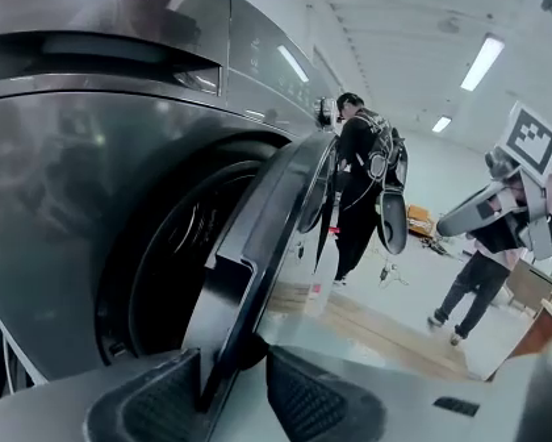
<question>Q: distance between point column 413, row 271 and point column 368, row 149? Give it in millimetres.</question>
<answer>Roughly 2132 millimetres.</answer>
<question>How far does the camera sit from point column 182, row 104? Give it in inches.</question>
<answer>Roughly 5 inches.</answer>
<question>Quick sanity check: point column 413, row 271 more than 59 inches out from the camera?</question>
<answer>Yes.</answer>
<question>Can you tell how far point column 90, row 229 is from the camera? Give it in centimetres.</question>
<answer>Roughly 10 centimetres.</answer>
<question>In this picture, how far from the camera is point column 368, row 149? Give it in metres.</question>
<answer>Roughly 1.45 metres.</answer>
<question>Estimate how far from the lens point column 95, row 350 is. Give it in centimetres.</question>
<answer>Roughly 11 centimetres.</answer>
